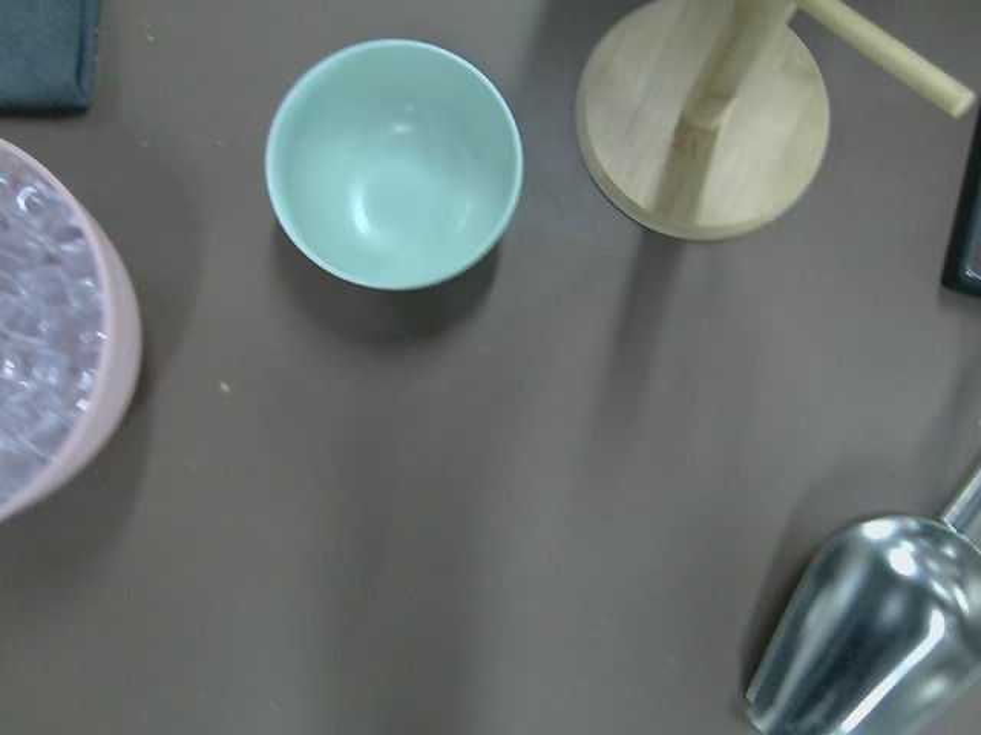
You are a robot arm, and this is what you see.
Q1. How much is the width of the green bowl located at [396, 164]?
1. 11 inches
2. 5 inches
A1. 2

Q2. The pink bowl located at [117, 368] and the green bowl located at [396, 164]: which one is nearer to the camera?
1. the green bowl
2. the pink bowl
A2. 2

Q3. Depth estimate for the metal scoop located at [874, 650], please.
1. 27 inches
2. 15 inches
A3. 2

